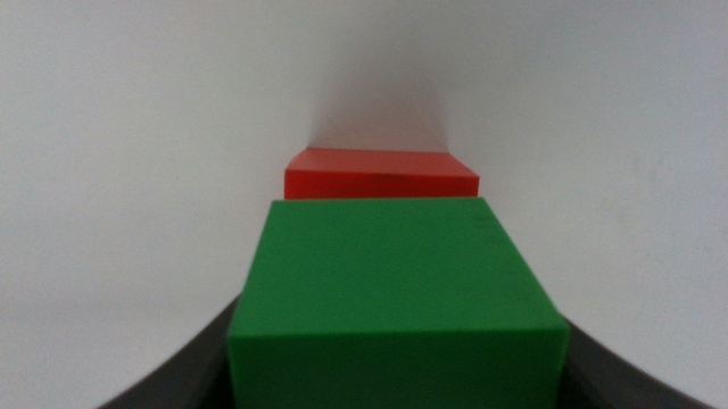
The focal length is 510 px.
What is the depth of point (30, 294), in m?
0.18
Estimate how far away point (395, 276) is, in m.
0.09
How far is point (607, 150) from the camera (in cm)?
17.2
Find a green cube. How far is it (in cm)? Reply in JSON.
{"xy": [398, 317], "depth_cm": 7.9}
